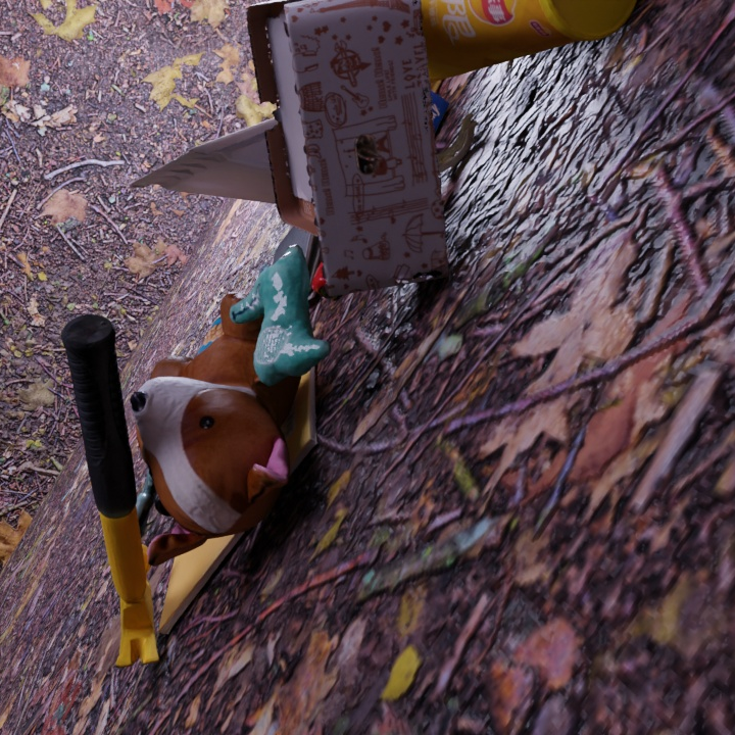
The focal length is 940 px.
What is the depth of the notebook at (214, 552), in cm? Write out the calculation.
Edges: (315, 400), (158, 630)
Real span across the view ≈ 21.8 cm
Span in the image = √((315 − 158)² + (630 − 400)²) = 278 px
Distance from the camera = focal length × real span / span in the image = 940 × 21.8 / 278 = 73.7 cm
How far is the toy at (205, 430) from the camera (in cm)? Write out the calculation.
Edges: (226, 295), (253, 527)
Real span across the view ≈ 15.9 cm
Span in the image = √((253 − 226)² + (527 − 295)²) = 234 px
Distance from the camera = focal length × real span / span in the image = 940 × 15.9 / 234 = 63.9 cm
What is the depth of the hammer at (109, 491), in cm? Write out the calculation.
Edges: (85, 315), (134, 662)
Real span across the view ≈ 24.1 cm
Span in the image = √((134 − 85)² + (662 − 315)²) = 350 px
Distance from the camera = focal length × real span / span in the image = 940 × 24.1 / 350 = 64.7 cm
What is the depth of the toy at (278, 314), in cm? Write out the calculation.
Edges: (264, 268), (297, 377)
Real span across the view ≈ 7.2 cm
Span in the image = √((297 − 264)² + (377 − 268)²) = 114 px
Distance from the camera = focal length × real span / span in the image = 940 × 7.2 / 114 = 59.4 cm
